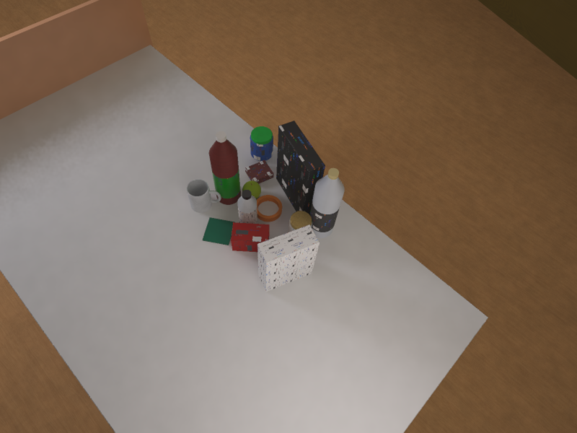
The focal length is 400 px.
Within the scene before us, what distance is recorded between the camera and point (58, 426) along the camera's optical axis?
1820 mm

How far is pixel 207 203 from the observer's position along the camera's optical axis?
138.4cm

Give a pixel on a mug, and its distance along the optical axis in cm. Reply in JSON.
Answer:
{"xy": [203, 200], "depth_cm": 135.4}

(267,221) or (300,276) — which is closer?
(300,276)

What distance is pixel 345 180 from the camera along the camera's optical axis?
8.602 feet

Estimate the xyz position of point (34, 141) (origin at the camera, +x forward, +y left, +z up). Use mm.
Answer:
(1535, 962, 283)

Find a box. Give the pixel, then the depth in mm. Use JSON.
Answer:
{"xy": [260, 172], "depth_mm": 1482}

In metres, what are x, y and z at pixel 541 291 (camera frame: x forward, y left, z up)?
(2.287, -1.429, -0.422)

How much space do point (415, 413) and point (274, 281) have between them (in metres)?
0.536

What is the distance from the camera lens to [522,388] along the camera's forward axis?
200.8cm

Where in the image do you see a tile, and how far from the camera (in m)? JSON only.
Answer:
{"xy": [218, 231], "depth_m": 1.371}

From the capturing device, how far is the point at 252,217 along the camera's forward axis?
1.338 meters

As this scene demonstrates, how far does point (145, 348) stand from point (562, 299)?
2237mm

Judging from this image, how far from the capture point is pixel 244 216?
4.336ft

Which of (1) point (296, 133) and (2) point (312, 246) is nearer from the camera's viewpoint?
(2) point (312, 246)

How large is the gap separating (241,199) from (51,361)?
1.426 metres

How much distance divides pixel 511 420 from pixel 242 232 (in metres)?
1.650

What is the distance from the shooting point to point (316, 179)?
1237 mm

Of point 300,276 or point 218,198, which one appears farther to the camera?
point 218,198

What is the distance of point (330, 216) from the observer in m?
1.264

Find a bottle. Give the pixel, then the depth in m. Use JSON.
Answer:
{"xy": [326, 203], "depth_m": 1.203}
